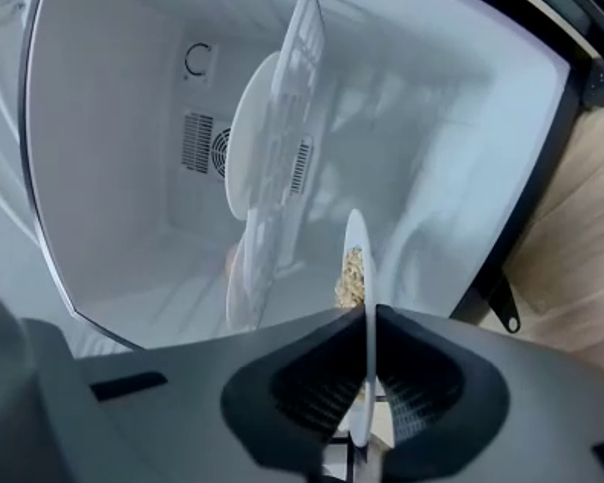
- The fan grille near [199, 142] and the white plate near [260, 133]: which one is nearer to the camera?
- The white plate.
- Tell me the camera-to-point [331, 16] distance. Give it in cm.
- 12.7 cm.
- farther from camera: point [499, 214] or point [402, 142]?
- Point [402, 142].
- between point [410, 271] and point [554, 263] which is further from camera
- Point [410, 271].
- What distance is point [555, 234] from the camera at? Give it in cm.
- 10.7 cm.
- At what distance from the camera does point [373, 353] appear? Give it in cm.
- 10.7 cm.
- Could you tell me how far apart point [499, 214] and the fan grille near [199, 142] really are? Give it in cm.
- 39.1 cm.
